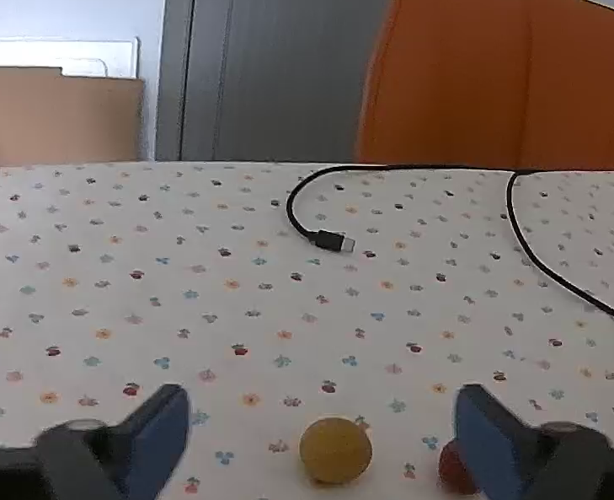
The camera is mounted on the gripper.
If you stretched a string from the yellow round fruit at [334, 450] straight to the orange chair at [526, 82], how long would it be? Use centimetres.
61 cm
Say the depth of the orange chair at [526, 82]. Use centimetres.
71 cm
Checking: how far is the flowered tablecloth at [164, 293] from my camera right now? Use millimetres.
318 mm
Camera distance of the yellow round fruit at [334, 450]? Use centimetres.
22 cm
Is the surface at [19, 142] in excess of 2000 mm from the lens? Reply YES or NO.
NO
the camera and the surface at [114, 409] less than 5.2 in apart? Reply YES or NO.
NO
